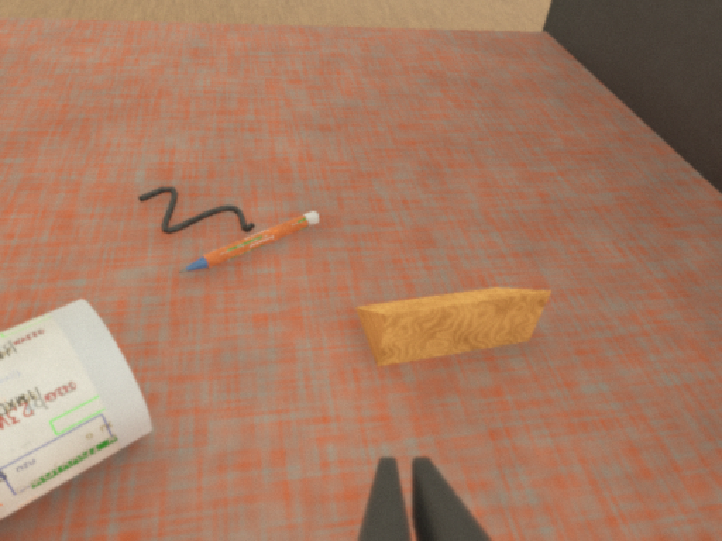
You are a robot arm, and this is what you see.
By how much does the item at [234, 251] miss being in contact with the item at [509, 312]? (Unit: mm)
79
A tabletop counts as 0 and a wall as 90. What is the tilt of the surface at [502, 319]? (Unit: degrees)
90
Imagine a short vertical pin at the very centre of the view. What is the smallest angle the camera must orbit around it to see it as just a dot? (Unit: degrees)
47
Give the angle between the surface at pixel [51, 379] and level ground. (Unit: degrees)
29
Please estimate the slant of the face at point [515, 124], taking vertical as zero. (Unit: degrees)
90
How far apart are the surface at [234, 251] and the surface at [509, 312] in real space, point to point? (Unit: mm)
179
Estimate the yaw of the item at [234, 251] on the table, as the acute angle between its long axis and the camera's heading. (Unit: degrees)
46
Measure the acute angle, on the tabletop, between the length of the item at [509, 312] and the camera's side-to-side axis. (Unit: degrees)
16
